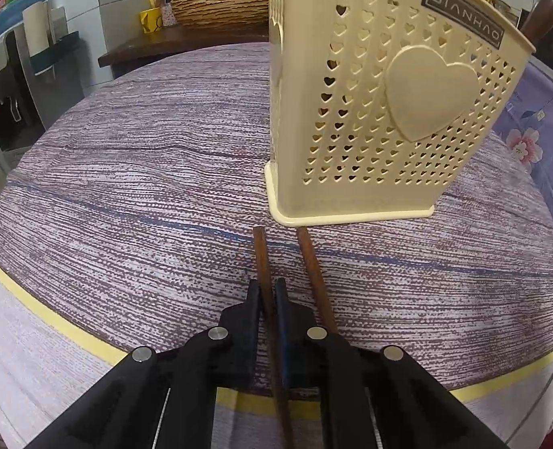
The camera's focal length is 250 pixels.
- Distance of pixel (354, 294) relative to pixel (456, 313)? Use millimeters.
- 78 mm
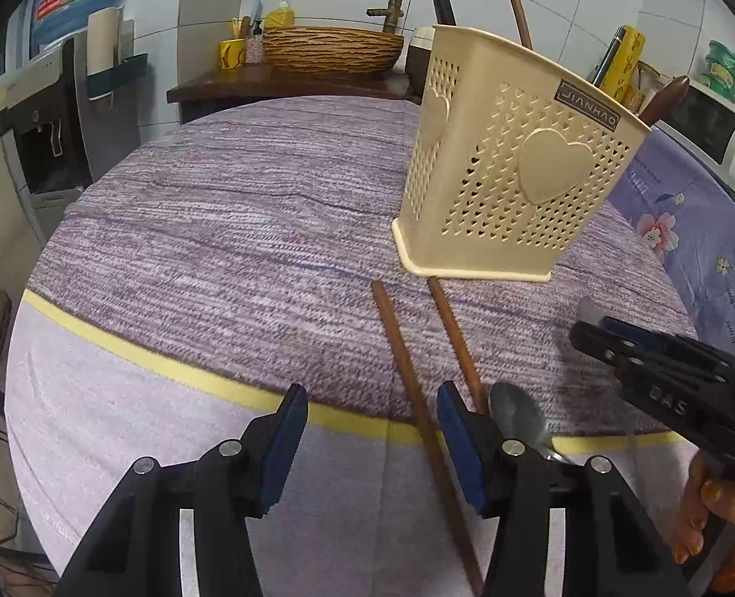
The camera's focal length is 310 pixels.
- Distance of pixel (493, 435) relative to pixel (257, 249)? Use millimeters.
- 179 mm
